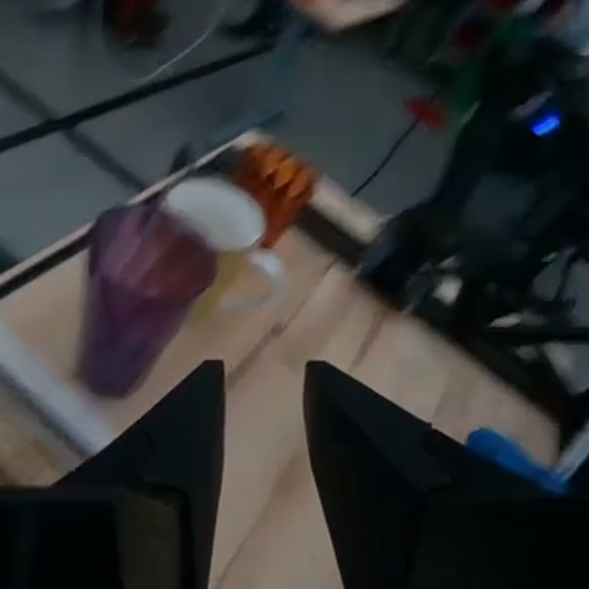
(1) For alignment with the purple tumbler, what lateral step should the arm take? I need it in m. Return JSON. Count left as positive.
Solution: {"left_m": 0.060}
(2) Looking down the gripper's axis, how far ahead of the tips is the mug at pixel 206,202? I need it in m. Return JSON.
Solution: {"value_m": 0.378}
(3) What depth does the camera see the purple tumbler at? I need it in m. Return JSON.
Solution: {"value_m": 0.363}
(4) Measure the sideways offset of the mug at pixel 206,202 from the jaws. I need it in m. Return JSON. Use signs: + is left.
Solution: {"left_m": 0.026}
